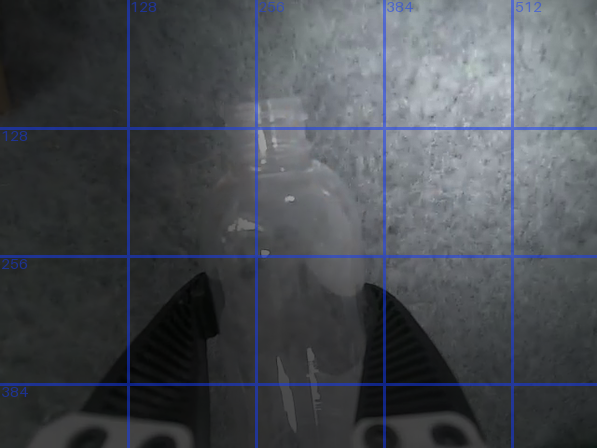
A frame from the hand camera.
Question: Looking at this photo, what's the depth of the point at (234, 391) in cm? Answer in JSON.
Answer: {"estimate_cm": 16.9}

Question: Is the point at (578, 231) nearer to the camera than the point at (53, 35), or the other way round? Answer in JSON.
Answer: {"estimate": "point at (53, 35)"}

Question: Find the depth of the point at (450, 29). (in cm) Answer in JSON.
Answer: {"estimate_cm": 17.8}

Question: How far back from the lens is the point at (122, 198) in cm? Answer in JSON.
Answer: {"estimate_cm": 16.7}

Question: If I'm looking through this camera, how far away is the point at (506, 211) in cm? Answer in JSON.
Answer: {"estimate_cm": 19.7}

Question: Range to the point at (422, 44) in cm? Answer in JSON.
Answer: {"estimate_cm": 17.7}

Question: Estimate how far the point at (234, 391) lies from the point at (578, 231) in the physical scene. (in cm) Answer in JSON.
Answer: {"estimate_cm": 17.6}

